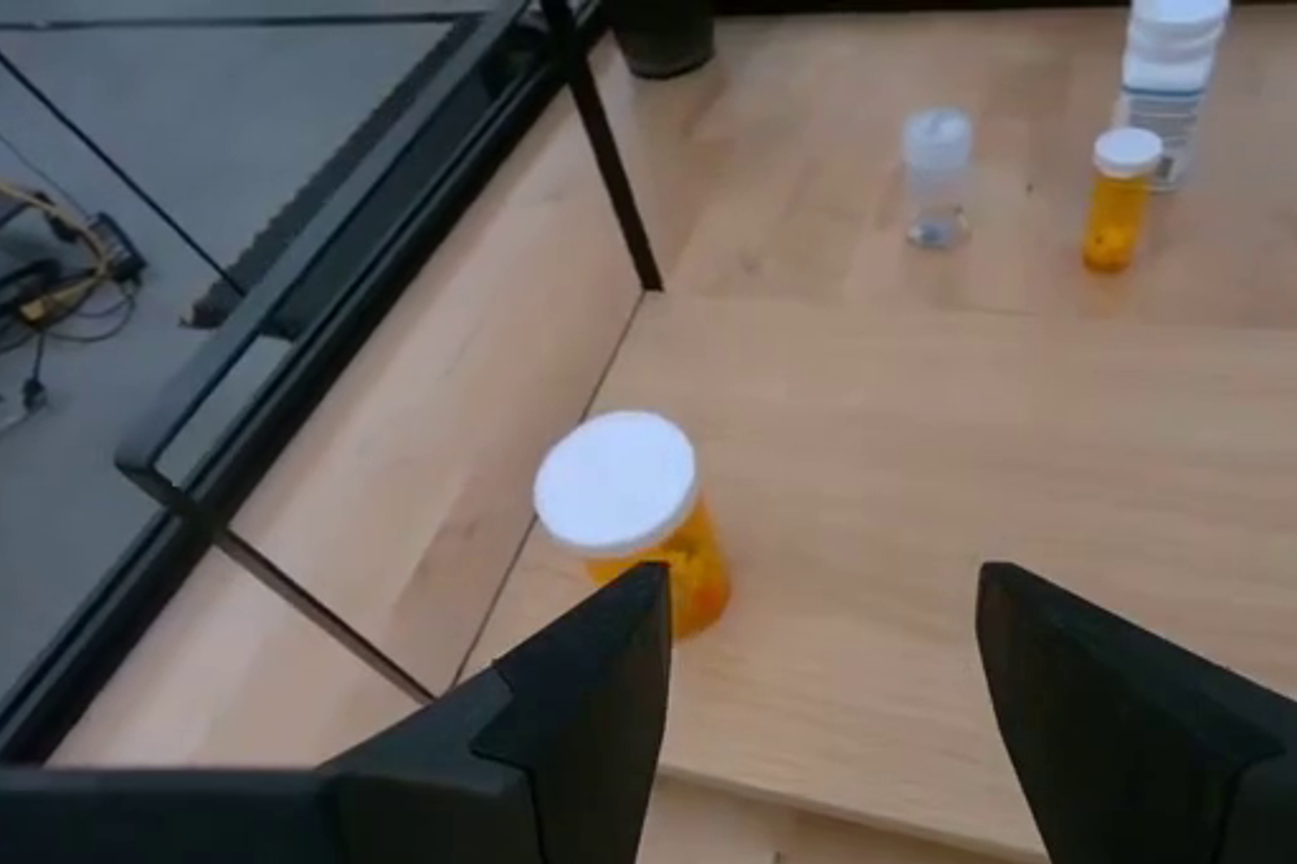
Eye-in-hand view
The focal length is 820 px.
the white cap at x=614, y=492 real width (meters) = 0.045
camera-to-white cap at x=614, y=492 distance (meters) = 0.220
